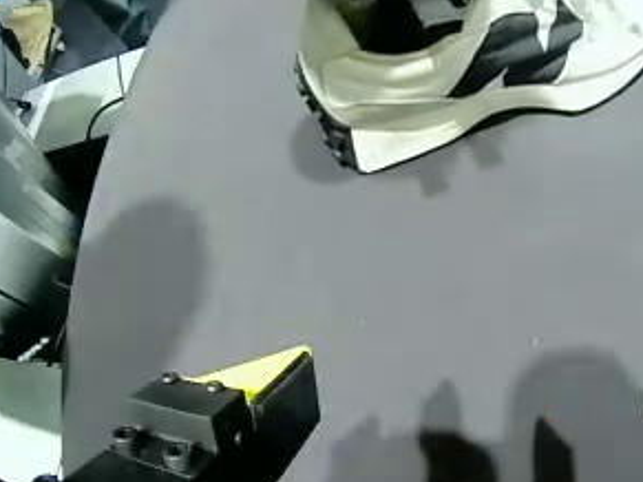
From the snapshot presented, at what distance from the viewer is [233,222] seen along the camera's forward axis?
334 mm

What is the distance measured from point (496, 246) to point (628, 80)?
15.9 cm

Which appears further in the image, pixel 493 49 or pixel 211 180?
pixel 211 180

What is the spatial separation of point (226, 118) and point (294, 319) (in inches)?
7.22

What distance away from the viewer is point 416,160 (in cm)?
30.7

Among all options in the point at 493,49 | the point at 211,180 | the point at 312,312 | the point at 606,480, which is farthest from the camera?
the point at 211,180

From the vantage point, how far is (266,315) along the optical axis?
0.974 ft

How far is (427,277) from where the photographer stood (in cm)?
27.3

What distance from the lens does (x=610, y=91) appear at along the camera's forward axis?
26.8cm

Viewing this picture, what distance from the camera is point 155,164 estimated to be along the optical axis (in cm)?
38.4

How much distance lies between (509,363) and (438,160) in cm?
14.1

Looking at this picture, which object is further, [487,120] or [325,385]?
[487,120]

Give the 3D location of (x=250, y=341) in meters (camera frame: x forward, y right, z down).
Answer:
(0.293, -0.048, 0.063)

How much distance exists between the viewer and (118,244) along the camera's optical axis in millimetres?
364

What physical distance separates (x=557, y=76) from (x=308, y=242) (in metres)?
0.197

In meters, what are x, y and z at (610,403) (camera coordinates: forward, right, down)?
(0.208, 0.148, 0.094)

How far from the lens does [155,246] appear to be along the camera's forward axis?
34.9 centimetres

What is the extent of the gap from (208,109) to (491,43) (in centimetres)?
24.9

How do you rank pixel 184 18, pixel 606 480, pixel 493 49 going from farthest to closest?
pixel 184 18 → pixel 493 49 → pixel 606 480

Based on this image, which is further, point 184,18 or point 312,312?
point 184,18

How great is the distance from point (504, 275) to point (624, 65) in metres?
0.173

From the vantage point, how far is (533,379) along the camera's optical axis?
229 millimetres

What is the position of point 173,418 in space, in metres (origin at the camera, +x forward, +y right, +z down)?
(0.078, -0.029, 0.031)
